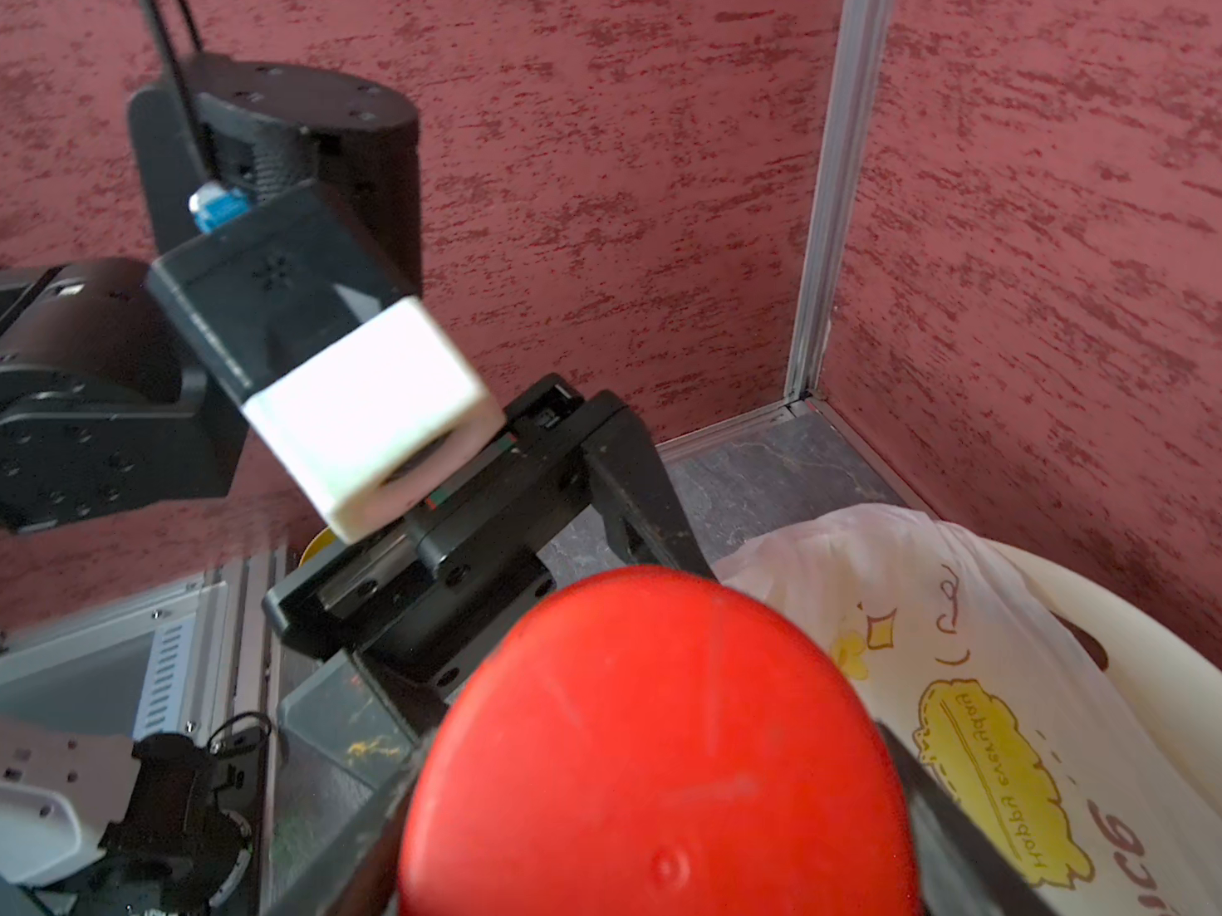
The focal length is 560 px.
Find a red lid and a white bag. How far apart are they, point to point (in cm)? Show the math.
Red lid: at (660, 791), depth ≈ 6.6 cm
White bag: at (964, 667), depth ≈ 29.5 cm
Difference in the image plane ≈ 18.0 cm
Depth difference = 29.5 - 6.6 = 22.9 cm
Straight-line distance = √(difference in the image plane² + depth difference²) = √(18.0² + 22.9²) = 29.1 cm
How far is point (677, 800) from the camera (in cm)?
6.6
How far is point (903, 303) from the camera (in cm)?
64.1
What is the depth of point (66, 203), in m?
0.413
